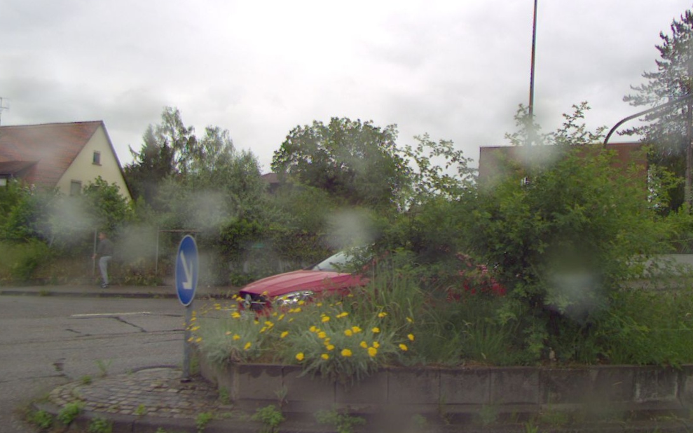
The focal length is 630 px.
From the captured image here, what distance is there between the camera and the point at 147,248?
68.3 feet

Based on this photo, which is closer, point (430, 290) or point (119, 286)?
point (430, 290)

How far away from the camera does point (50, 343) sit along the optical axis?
26.9ft

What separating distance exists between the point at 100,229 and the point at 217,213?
12.1ft

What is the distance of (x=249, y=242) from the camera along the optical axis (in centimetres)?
1996

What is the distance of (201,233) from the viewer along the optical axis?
66.1 ft

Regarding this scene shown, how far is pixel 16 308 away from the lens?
12196 millimetres

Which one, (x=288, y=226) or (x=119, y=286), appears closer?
(x=119, y=286)

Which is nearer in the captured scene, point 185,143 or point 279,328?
point 279,328

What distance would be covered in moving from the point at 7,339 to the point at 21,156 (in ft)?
141

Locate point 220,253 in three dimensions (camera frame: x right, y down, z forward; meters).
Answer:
(-4.02, 1.14, 19.79)

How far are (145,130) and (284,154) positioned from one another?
15954 mm

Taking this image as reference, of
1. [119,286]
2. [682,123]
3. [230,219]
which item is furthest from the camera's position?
[682,123]

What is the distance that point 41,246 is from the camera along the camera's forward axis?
2175 centimetres

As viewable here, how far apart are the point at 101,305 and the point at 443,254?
9621mm

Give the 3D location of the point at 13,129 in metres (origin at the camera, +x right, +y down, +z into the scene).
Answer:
(-26.90, -6.77, 49.89)

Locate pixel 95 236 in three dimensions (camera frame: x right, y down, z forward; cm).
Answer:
(-865, 66, 2133)

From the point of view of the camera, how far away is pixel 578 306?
541 centimetres

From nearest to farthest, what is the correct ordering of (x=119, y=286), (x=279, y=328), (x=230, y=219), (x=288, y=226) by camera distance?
(x=279, y=328), (x=119, y=286), (x=230, y=219), (x=288, y=226)

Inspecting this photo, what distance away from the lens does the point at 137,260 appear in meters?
20.5

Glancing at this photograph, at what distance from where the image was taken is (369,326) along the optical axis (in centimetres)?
466

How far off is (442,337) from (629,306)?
2.03 metres

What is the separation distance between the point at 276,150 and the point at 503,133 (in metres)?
60.2
